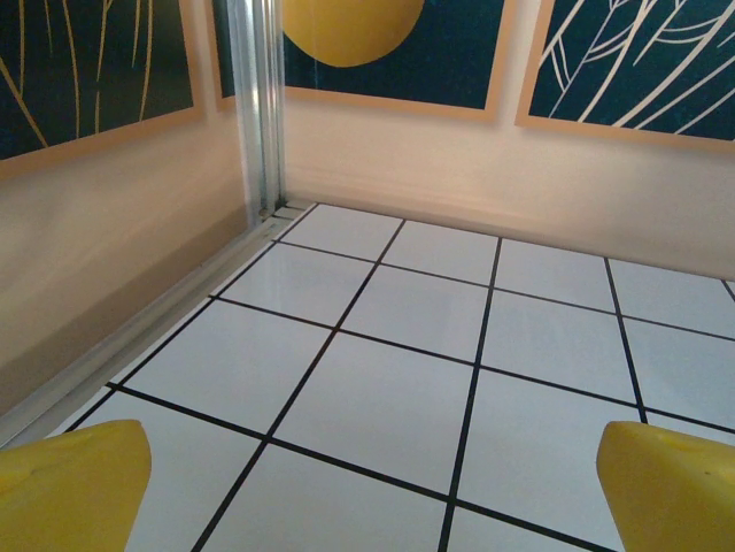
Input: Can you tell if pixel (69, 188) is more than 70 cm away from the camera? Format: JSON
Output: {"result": false}
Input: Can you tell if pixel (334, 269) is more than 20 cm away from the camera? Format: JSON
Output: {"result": true}
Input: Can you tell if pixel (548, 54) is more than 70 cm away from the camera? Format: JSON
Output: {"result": false}
